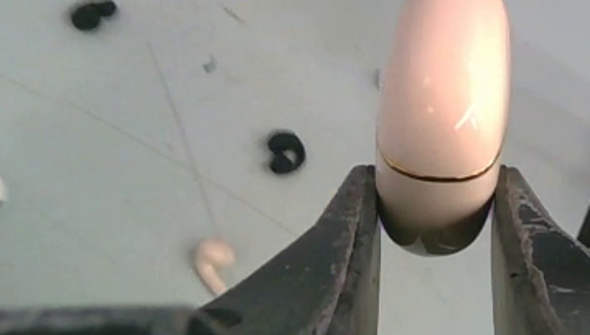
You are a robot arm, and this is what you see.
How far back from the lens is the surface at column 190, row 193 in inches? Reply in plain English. Estimated at 16.0 inches.
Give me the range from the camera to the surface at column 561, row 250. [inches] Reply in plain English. It's roughly 3.7 inches from the lens.
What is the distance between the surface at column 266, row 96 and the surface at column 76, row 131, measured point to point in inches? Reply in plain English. approx 4.2 inches
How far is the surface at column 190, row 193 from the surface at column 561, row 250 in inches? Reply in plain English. I'd say 12.7 inches.
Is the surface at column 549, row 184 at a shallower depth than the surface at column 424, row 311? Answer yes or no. No.
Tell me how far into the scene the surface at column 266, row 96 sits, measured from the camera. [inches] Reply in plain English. The depth is 17.6 inches.
